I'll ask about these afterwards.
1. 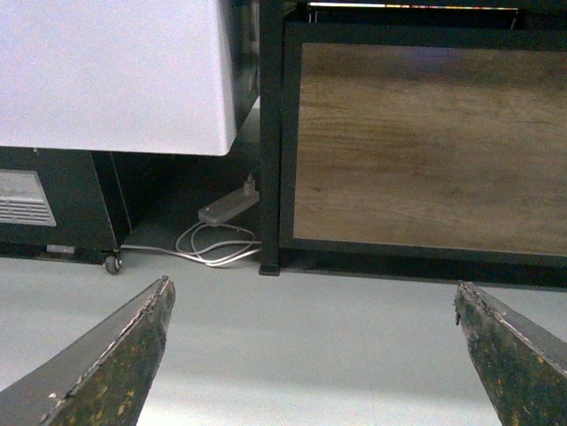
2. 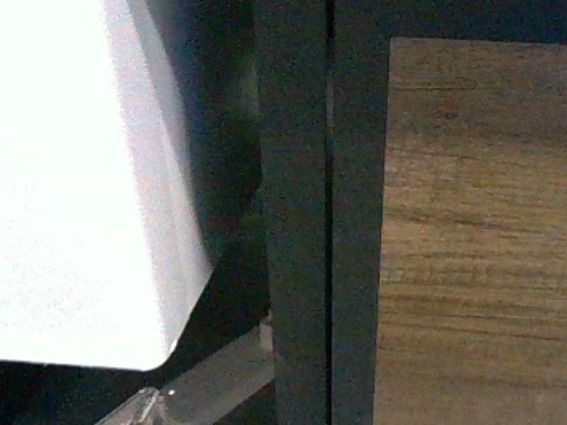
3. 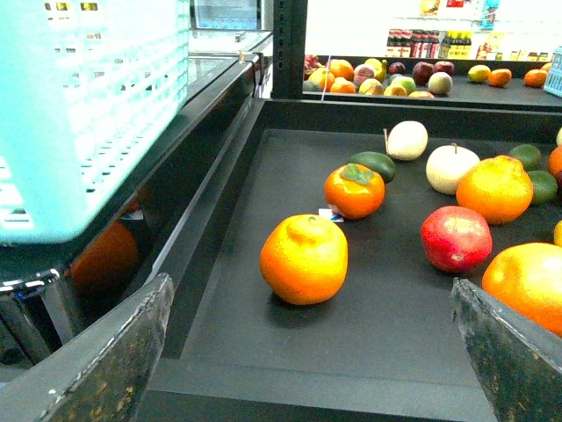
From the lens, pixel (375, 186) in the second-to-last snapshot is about 35.5 cm away.
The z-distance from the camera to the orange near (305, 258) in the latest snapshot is 36.9 cm.
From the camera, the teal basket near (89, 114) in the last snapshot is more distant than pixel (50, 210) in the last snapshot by 3.2 cm.
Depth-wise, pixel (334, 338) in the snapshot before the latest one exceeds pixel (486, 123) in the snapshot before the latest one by 8.4 cm.
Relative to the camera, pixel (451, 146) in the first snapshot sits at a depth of 66.0 cm.
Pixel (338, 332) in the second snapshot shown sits 40.7 cm from the camera.
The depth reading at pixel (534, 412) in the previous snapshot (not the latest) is 41.0 cm.
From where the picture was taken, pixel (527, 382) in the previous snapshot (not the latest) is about 39.8 cm away.
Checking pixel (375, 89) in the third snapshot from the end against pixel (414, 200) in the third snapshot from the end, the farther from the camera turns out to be pixel (414, 200) in the third snapshot from the end.
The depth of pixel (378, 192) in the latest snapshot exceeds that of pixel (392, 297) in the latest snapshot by 13.6 cm.
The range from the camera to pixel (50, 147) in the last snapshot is 16.8 cm.
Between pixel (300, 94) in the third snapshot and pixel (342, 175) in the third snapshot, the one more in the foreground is pixel (342, 175) in the third snapshot.
